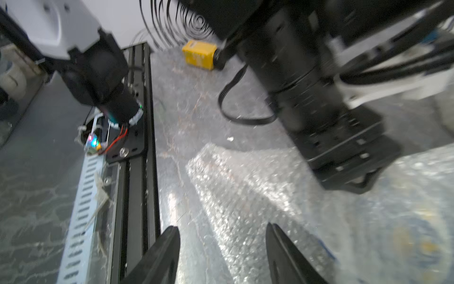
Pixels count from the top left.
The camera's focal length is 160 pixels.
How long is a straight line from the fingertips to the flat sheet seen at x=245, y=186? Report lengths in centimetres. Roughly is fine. 15
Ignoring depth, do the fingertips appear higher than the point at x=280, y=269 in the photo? yes
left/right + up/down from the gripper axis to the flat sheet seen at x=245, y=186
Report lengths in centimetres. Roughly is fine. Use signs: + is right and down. (3, 7)
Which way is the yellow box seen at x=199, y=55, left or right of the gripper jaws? left
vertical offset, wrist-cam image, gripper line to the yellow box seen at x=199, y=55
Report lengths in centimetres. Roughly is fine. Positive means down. -9
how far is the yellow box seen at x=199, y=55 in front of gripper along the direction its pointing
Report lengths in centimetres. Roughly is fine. 35
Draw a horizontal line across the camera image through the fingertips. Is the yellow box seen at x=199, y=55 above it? yes
